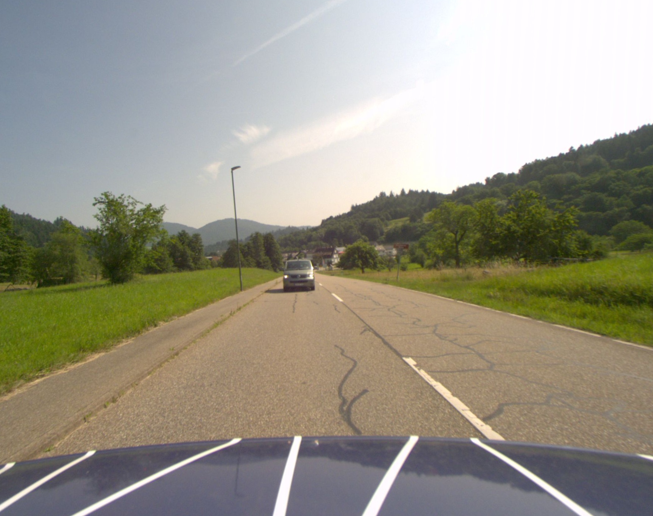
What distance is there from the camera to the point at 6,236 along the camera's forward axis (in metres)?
41.2

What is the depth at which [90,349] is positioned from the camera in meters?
5.86

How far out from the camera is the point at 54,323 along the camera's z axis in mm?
8936

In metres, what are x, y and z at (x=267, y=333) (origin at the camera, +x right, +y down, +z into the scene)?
(-1.45, 1.83, 8.15)

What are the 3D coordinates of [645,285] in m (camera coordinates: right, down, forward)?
(7.28, 0.65, 8.56)

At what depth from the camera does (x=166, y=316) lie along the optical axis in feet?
32.3

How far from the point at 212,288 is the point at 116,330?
35.9 feet

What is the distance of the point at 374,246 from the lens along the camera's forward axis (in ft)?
201

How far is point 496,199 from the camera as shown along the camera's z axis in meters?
45.7

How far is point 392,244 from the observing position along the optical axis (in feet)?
80.6

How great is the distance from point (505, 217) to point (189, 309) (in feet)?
120

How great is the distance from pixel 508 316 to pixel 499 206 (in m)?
40.1

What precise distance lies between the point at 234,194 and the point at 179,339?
48.6ft

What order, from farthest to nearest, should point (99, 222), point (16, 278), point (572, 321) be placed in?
point (16, 278) > point (99, 222) > point (572, 321)

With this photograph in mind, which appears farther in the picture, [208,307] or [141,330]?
[208,307]

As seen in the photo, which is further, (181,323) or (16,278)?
(16,278)

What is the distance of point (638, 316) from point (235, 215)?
18128 millimetres

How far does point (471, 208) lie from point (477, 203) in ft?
7.58

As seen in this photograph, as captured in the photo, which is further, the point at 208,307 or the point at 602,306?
the point at 208,307

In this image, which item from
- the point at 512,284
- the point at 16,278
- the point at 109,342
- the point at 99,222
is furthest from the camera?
the point at 16,278

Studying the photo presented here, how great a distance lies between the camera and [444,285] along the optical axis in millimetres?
17972

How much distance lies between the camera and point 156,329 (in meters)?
8.36

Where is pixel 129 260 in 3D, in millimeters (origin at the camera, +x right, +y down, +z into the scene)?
(-13508, 192, 22355)
